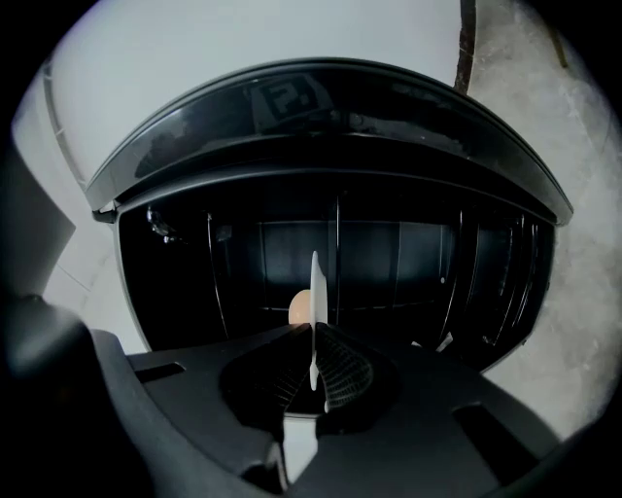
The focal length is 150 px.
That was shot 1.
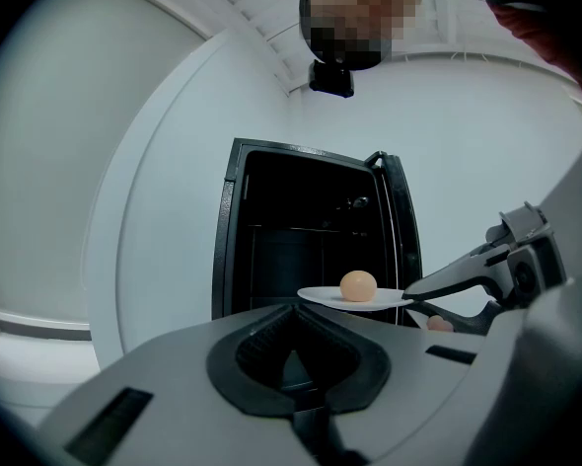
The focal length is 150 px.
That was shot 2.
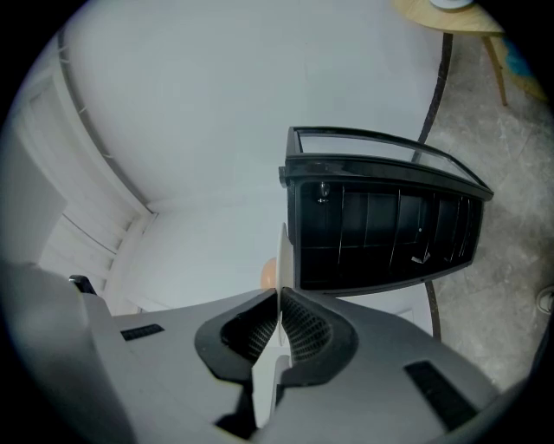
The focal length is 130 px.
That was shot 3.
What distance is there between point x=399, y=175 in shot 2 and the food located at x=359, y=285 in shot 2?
Around 11.7 inches
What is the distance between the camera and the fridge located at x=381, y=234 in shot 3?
Around 24.0 inches
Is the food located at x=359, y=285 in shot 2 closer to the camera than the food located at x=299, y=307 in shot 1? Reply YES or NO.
NO
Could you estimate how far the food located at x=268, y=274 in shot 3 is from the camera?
Around 4.8 inches
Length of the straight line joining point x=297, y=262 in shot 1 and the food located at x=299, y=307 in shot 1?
Around 12.3 inches
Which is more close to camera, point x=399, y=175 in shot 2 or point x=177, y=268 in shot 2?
Point x=399, y=175 in shot 2
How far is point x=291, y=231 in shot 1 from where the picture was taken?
Around 16.5 inches
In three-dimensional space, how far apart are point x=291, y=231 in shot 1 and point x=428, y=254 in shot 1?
Around 17.9 inches
